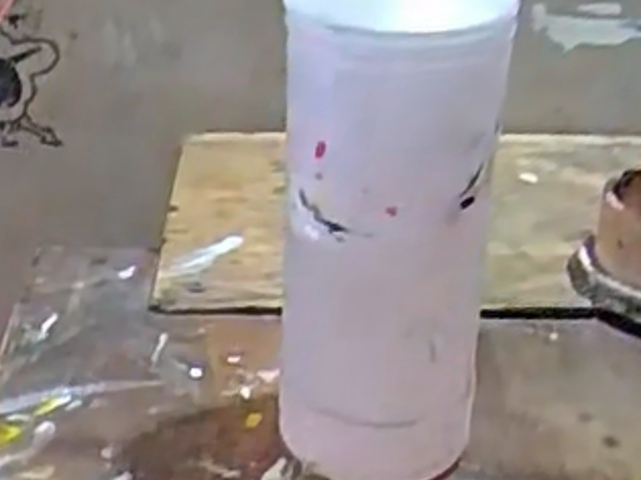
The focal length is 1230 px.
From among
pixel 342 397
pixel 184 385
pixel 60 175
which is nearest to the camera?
pixel 342 397

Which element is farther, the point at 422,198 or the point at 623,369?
the point at 623,369

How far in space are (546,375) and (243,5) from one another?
0.987ft

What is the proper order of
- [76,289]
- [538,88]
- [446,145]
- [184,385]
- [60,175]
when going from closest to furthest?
[446,145] < [184,385] < [76,289] < [538,88] < [60,175]

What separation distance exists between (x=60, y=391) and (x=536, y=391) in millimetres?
217

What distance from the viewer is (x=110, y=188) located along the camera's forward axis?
88.0 centimetres

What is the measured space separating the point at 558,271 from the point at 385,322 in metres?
0.214

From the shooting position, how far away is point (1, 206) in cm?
89.3

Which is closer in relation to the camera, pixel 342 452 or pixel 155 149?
pixel 342 452

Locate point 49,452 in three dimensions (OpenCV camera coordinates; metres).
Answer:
(-0.116, 0.092, 0.521)

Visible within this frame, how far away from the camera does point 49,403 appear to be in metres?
0.550

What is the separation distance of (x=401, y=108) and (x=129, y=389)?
8.49 inches

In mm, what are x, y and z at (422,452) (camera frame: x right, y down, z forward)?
(41, 86, 501)

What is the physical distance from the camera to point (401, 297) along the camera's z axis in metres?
0.456

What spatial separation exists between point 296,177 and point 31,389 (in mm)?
189

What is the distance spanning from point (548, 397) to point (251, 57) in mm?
320

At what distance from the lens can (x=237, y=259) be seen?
0.655m

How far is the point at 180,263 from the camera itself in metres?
0.654

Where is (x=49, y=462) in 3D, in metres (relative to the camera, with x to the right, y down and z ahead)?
(-0.115, 0.095, 0.516)

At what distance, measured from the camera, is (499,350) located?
584mm

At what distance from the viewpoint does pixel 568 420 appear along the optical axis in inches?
21.54

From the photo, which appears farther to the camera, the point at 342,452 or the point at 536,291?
the point at 536,291

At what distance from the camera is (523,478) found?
0.519 metres
